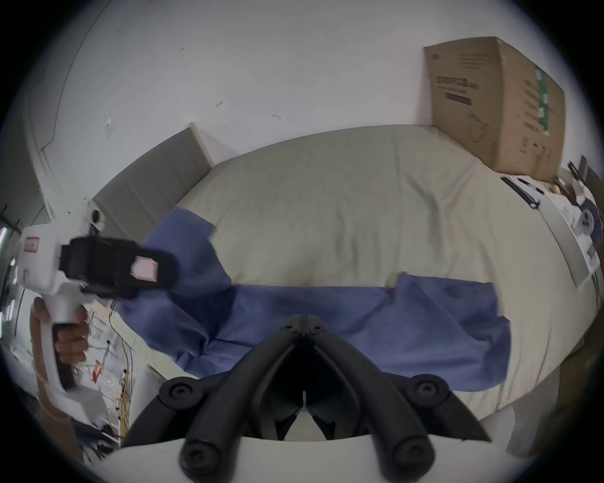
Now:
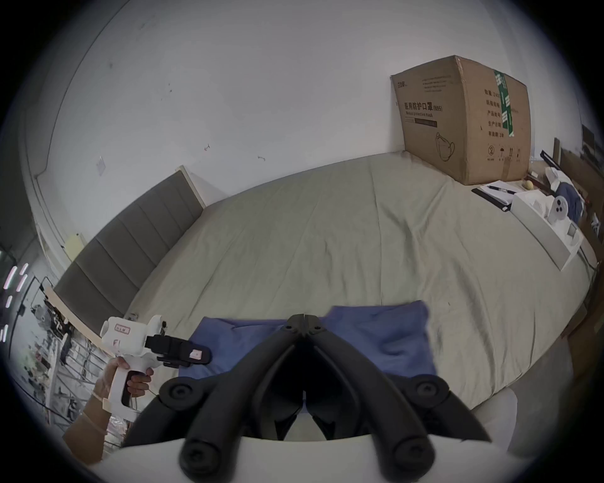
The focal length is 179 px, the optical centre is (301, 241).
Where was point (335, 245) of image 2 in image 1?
[349, 208]
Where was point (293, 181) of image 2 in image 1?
[308, 141]
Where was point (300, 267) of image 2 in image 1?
[306, 229]
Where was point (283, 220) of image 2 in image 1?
[294, 179]
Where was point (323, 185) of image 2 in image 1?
[341, 148]
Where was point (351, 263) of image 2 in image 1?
[367, 230]
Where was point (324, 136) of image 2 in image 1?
[346, 99]
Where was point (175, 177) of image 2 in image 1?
[184, 134]
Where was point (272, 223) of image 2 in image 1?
[281, 181]
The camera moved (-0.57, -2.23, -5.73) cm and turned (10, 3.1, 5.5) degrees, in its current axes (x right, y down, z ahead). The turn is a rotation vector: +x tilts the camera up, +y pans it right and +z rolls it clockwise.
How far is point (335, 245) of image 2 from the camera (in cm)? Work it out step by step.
Same point in image 1: (349, 208)
Lens distortion: small
Corrected for the turn = (349, 208) rotated by (-10, -3.1, -5.5) degrees = (336, 236)
Disparity in y = 236 - 245 = -9 px, too small to triangulate
Estimated depth ~ 44.9 cm
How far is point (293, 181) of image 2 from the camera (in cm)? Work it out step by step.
Same point in image 1: (308, 141)
Lens distortion: too large to triangulate
Estimated depth ~ 96.9 cm
